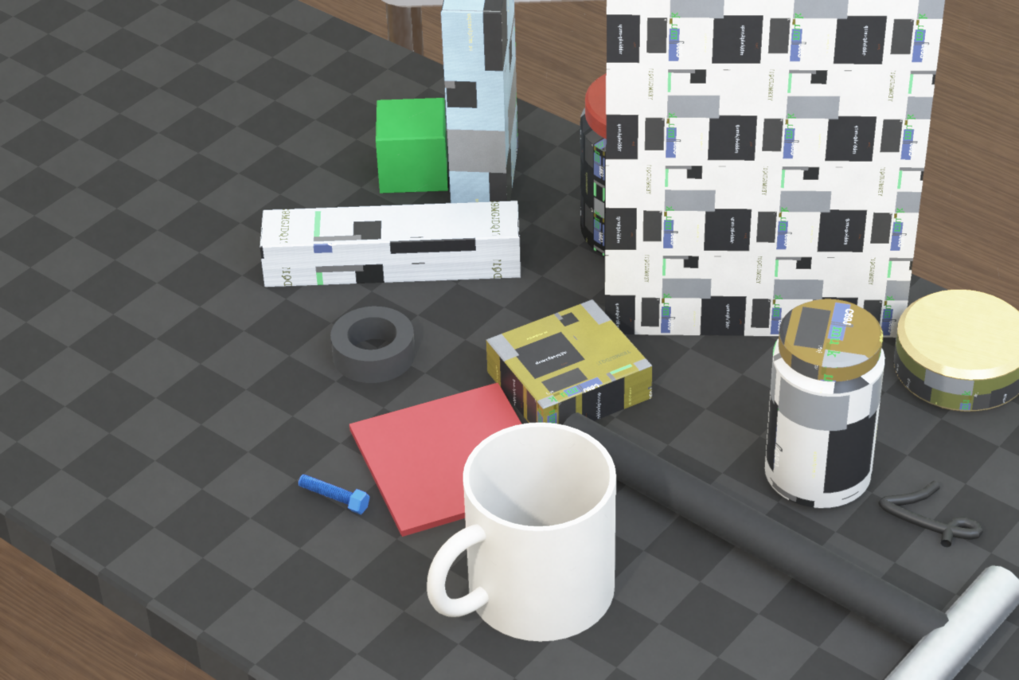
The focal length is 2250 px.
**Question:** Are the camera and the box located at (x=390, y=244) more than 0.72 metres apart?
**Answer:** Yes.

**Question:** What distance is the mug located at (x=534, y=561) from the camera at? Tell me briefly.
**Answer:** Close to 1.2 metres.

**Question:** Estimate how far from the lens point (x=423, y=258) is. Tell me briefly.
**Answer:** 1.5 metres.

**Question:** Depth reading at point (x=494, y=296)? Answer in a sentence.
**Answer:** It's 1.5 metres away.

